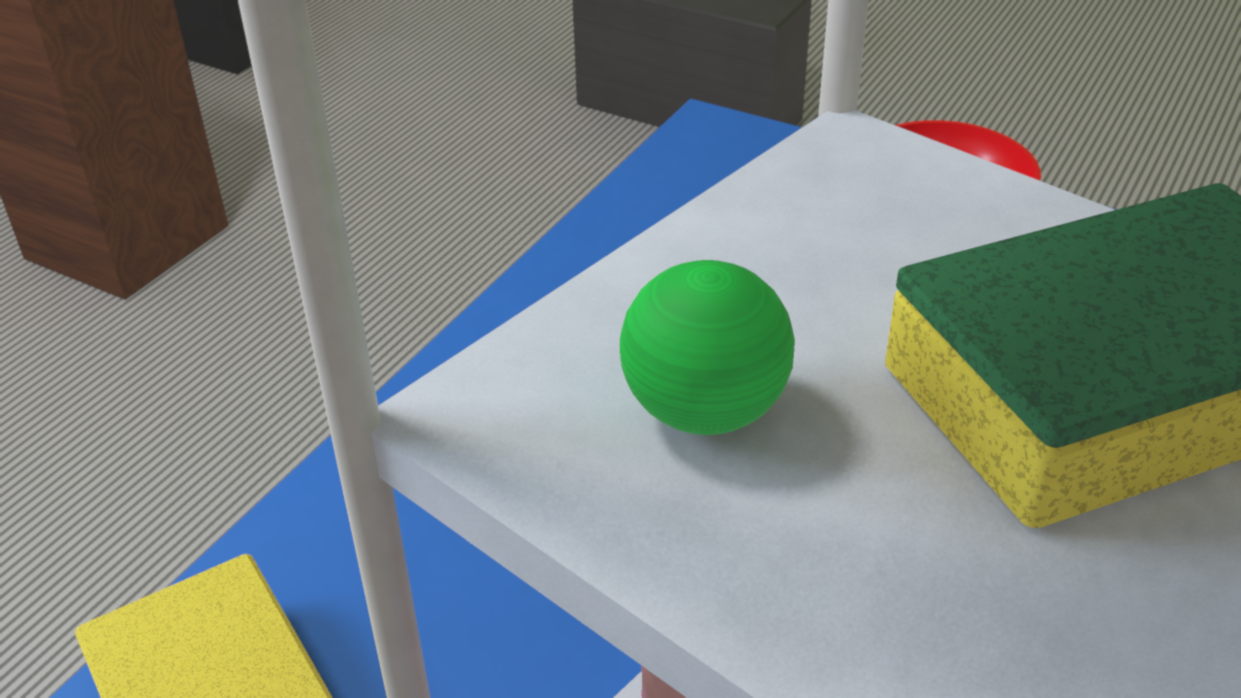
(1) Can you tell me which is farther away, the ball at pixel <707, 347> or point <65, 509>?
Solution: point <65, 509>
(2) depth from camera for point <1176, 603>
In feet, please. Digits only.
Solution: 0.9
(3) Estimate, in the real 3D scene, the distance from the sponge at pixel <1083, 352> to the ball at pixel <707, 347>. In feet, please. Digits only.
Solution: 0.3
(4) Which is the far one, the sponge at pixel <1083, 352> or point <707, 65>?
Solution: point <707, 65>
